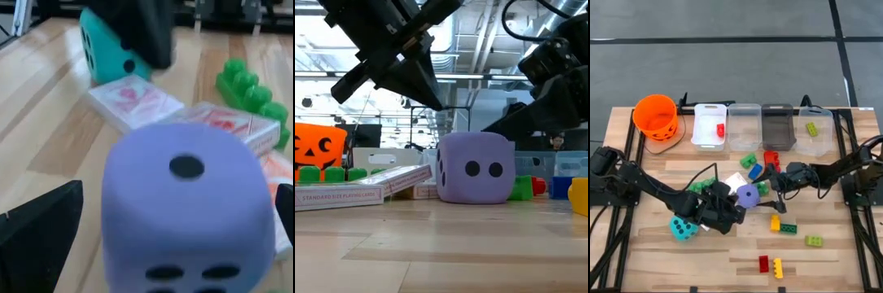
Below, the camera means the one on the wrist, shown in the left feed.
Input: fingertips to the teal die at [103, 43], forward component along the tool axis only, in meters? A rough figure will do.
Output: About 0.22m.
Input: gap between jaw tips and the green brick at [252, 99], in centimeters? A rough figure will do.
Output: About 19cm.
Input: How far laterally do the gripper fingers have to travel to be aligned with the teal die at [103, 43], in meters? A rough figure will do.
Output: 0.07m left.
